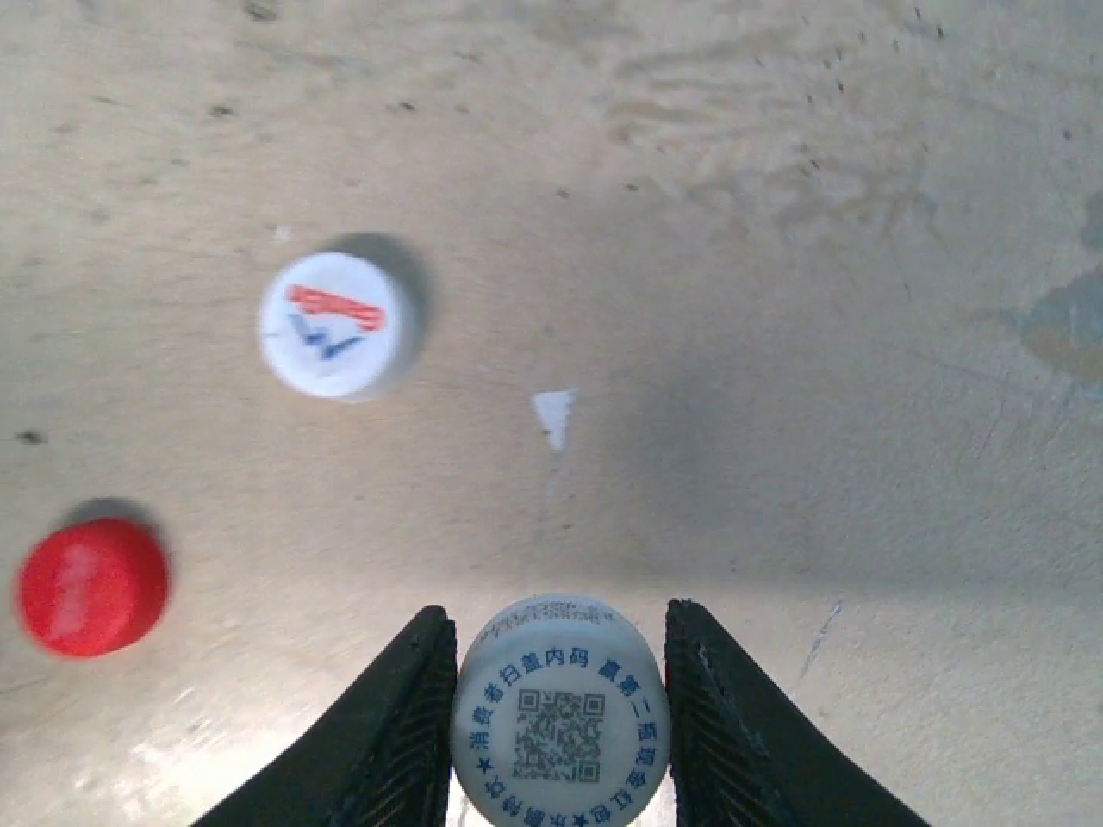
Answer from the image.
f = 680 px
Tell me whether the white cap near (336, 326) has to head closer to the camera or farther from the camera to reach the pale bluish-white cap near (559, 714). Closer.
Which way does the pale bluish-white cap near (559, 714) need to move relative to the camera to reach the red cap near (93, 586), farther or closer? Farther.
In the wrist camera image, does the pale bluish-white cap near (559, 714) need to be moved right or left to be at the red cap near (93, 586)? Left.
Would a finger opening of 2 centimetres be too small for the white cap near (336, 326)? Yes.
